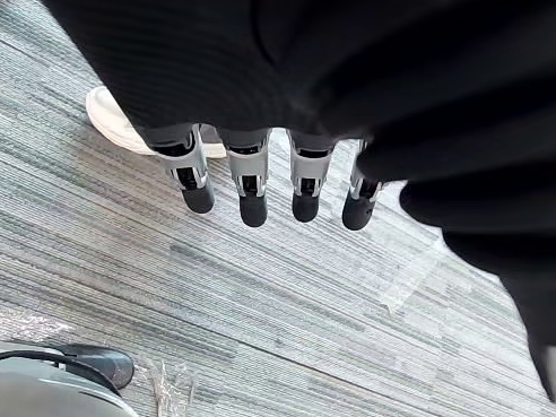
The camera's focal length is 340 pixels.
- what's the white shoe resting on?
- The white shoe is on the striped grey carpet.
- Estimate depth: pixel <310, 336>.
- 62.0cm
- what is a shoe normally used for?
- It's worn on the foot to protect it while walking.
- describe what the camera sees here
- A robot hand with black-tipped metallic fingers hangs over a striped grey floor, with a large black shape covering the upper right, a pale shoe behind the fingers and a grey and black object in the lower left corner.
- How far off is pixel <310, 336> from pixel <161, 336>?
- 25.8cm
